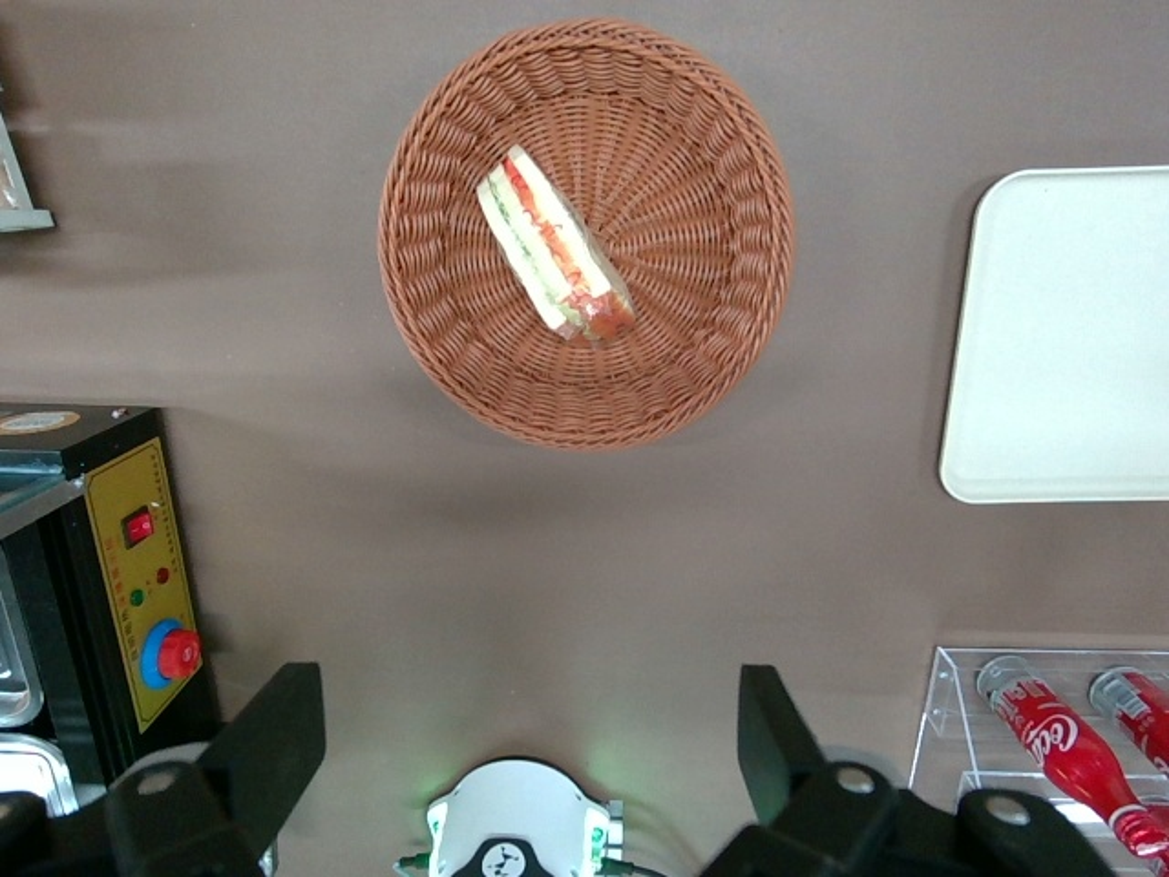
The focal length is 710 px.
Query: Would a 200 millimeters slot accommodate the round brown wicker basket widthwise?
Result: No.
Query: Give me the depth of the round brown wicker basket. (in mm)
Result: 507 millimeters.
